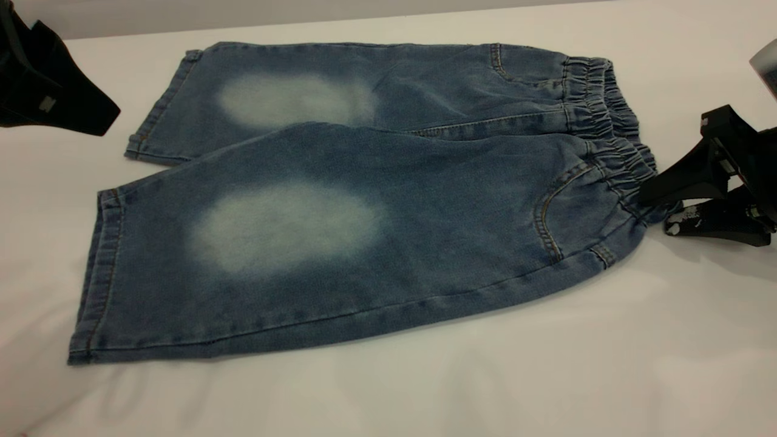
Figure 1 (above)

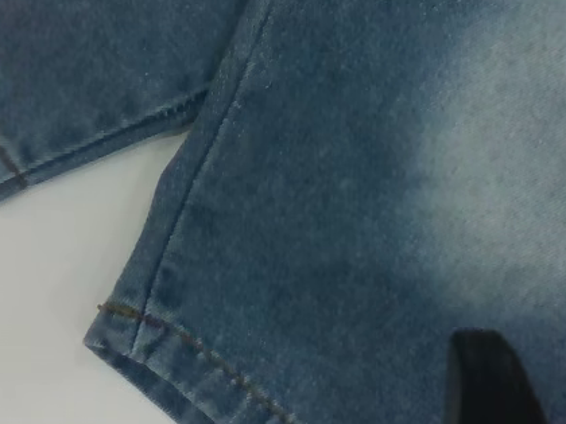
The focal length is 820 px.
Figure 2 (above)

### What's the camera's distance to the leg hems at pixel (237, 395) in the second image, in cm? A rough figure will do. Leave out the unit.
29

